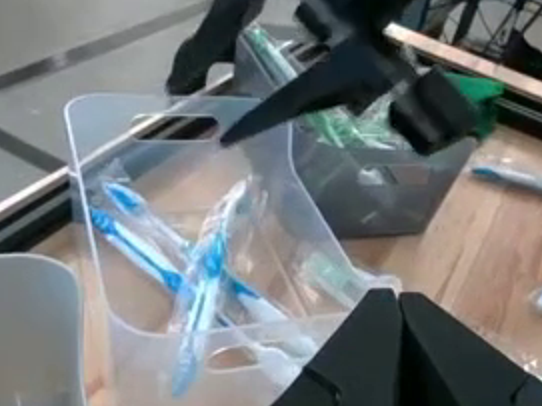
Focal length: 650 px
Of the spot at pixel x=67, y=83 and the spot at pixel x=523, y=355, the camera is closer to the spot at pixel x=523, y=355.
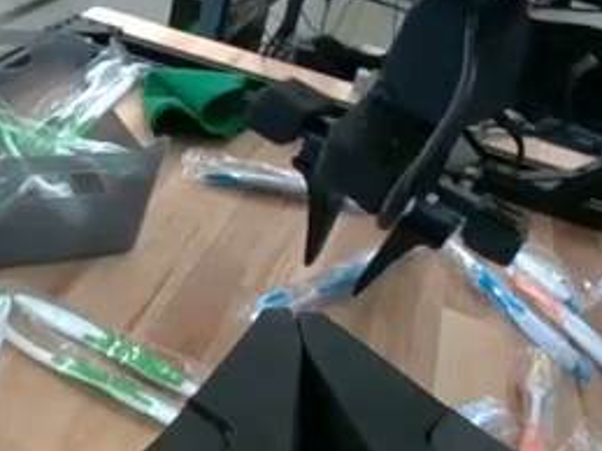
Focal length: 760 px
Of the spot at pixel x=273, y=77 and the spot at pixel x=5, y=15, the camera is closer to the spot at pixel x=273, y=77.
